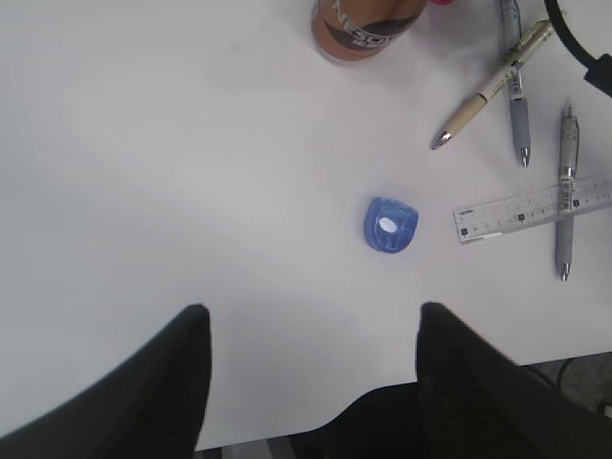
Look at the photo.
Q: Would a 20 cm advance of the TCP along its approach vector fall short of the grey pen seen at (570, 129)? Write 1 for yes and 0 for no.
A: 1
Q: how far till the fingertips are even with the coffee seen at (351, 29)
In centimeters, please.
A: About 21.6 cm along the axis.
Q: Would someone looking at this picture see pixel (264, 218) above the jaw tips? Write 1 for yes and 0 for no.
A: 1.
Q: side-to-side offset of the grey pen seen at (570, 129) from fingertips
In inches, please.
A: Looks like 8.5 in right.
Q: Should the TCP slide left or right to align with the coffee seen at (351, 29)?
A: Pretty sure it's right.
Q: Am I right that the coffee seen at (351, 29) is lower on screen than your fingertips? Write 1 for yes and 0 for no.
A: 0.
